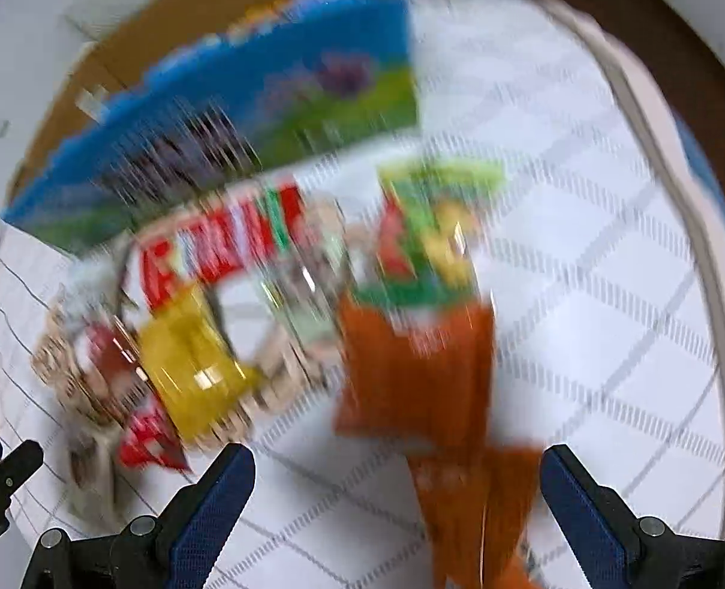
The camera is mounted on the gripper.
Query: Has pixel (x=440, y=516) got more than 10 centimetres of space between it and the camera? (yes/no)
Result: Yes.
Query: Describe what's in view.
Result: A two-fingered gripper is over a white patterned cloth with assorted colourful packets, some on a woven beige mat, and an open cardboard box with a blue and green printed side.
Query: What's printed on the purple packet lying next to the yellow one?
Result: There's no purple packet next to the yellow one; the packets beside it are mostly red or clear.
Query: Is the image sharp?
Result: No, it's quite motion-blurred.
